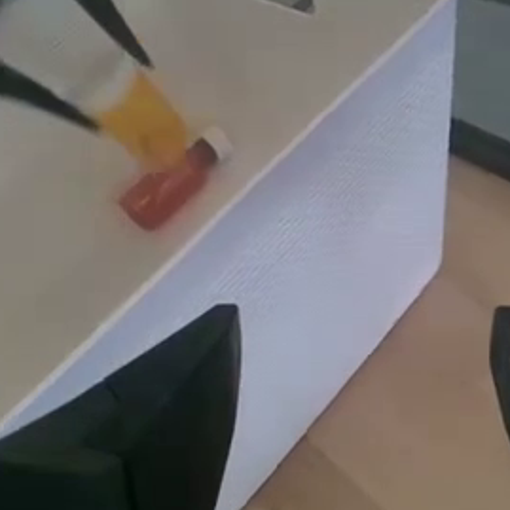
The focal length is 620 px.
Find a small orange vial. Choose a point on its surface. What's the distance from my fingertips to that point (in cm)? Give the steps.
Where the fingertips would meet: pixel (365, 347), depth: about 10.9 cm
Small orange vial: pixel (162, 192), depth: about 50.4 cm
Forward = object depth - fingertip depth = 50.4 - 10.9 = 39.5 cm
Right of the fingertips: about -12.9 cm
Down from the fingertips: about -6.0 cm
Distance = sqrt(forward^2 + right^2 + down^2) = sqrt(39.5^2 + (-12.9)^2 + (-6.0)^2) = 42.0 cm
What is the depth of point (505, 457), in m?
0.35
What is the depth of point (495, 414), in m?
0.37
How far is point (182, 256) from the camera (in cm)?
21.0
